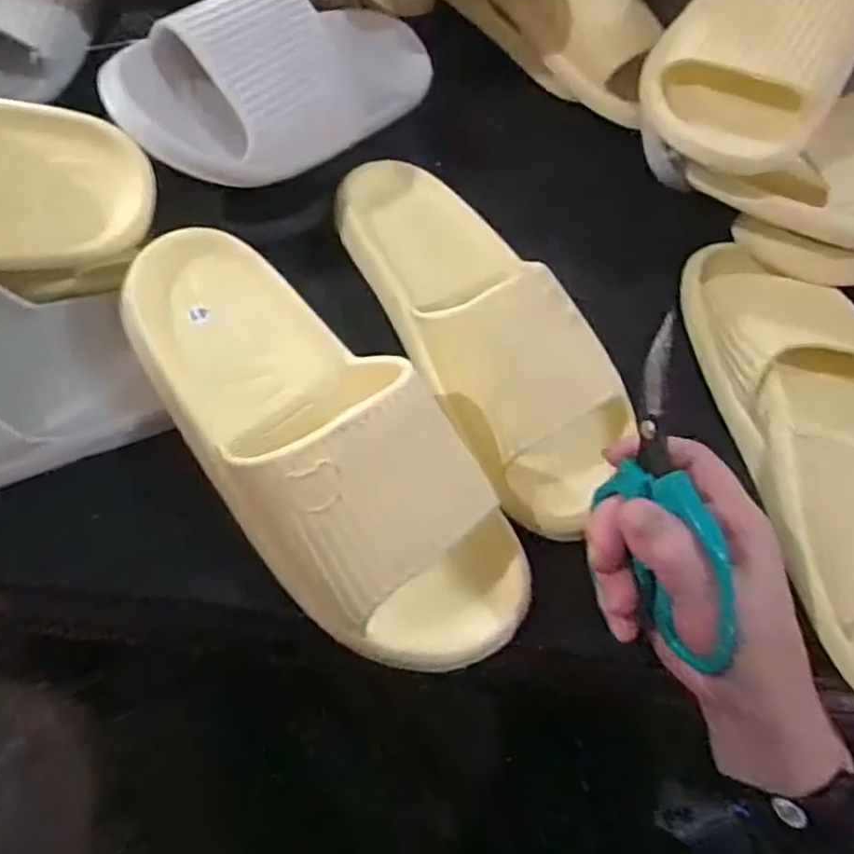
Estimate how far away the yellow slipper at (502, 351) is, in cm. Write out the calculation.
Edges: (352, 169), (581, 536)
True size across the line of sight ≈ 25.7 cm
Size in the image = sqrt((581 - 352)^2 + (536 - 169)^2) = 433 px
Focal length ≈ 720 px
Distance from the camera = focal length * true size / size in the image = 720 * 25.7 / 433 = 42.7 cm
